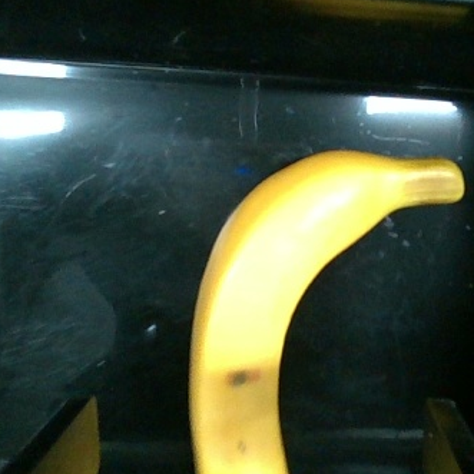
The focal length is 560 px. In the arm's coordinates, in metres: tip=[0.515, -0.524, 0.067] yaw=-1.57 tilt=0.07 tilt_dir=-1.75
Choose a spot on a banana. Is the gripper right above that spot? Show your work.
Banana: pixel (248, 344)
Where the gripper would land: (259, 389)
Error right in the picture ≈ -0.004 m
Error up in the picture ≈ 0.017 m
Picture right, in the arm's axes = (cos(yaw), sin(yaw)) = (cos(-1.57), sin(-1.57)) = (0.001, -1.000)
Picture up, in the arm's axes = (-sin(yaw), cos(yaw)) = (1.000, 0.001)
Move = error right × picture right + error up × picture up = -0.004 × (0.001, -1.000) + 0.017 × (1.000, 0.001) = (0.017, 0.004) m
Goal = tip + move = (0.515, -0.524) + (0.017, 0.004) = (0.532, -0.520) m
Length of the move = √(0.017² + 0.004²) = 0.017 m
Lined up (within 0.02 m)? 0.017 < 0.02, so yes
